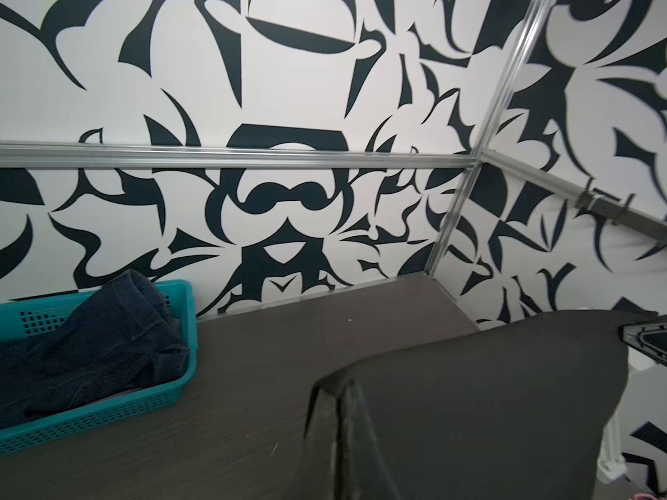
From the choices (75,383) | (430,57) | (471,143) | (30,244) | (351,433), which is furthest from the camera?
(471,143)

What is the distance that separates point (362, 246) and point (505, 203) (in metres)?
0.443

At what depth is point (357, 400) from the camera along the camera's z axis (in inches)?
3.28

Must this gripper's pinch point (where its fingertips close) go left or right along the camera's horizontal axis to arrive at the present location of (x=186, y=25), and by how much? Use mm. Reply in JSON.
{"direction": "left", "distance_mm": 238}

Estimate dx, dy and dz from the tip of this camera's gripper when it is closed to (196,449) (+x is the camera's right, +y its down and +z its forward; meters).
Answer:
(-0.247, 0.287, 0.425)

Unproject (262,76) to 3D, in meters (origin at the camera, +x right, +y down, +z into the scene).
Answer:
(-0.136, -0.311, 0.525)

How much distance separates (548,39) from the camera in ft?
2.229

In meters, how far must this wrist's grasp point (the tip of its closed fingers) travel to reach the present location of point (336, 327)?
0.711

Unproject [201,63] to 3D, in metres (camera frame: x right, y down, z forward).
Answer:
(-0.228, -0.303, 0.479)

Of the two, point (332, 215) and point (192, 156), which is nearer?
point (192, 156)

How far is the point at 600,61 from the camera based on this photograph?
1.970 feet

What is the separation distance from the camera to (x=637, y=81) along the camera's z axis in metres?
0.554

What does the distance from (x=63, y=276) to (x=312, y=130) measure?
23.08 inches

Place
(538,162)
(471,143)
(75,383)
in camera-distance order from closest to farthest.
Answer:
(75,383) < (538,162) < (471,143)

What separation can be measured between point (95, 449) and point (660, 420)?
3.594 ft

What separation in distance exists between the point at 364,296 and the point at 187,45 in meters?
0.732

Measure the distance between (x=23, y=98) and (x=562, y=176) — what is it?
3.528ft

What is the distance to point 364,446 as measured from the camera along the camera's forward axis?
67mm

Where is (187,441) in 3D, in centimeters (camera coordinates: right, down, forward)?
(-26.6, 32.6, 52.7)

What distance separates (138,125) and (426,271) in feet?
3.216

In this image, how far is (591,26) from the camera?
605 millimetres

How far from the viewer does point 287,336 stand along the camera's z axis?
0.743 meters

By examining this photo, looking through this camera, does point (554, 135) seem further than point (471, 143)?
No

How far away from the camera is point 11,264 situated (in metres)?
0.526

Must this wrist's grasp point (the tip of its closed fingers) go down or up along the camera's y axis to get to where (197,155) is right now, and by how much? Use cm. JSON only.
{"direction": "up", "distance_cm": 21.8}

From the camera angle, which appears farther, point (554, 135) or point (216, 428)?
point (554, 135)

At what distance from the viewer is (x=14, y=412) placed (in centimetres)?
42.0
